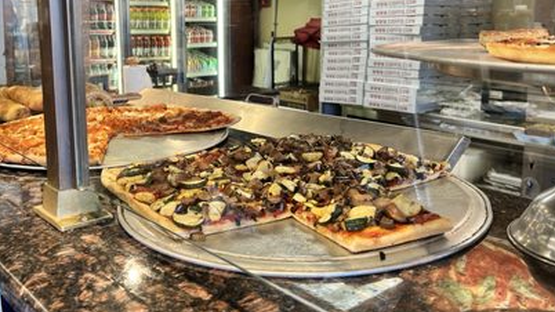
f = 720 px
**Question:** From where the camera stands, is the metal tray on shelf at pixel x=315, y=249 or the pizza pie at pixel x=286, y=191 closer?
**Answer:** The metal tray on shelf

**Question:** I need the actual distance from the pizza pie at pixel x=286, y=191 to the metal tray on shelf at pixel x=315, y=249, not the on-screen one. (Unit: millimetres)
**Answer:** Roughly 143 millimetres

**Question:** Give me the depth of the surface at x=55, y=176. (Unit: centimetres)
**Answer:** Roughly 94.7 centimetres

